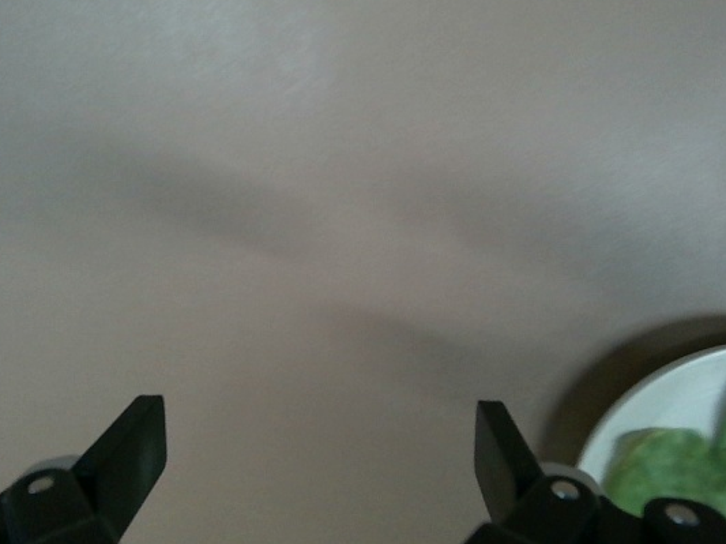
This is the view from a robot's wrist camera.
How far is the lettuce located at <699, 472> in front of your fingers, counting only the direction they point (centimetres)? 12.2 centimetres.
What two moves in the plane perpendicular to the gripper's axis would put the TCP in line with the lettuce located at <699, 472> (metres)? 0.204 metres right; 0.087 metres down.
